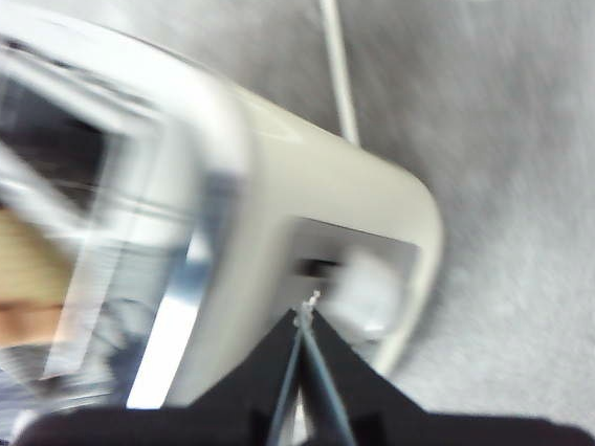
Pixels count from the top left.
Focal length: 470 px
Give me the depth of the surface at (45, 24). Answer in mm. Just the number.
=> 212
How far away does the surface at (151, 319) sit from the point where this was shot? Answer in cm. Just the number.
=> 15.4
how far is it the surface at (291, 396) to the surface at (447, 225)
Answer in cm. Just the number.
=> 20.5
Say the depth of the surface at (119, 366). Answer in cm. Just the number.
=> 16.0
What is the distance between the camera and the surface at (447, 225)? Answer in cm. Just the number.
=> 28.1
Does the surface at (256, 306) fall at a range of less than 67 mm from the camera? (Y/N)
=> N
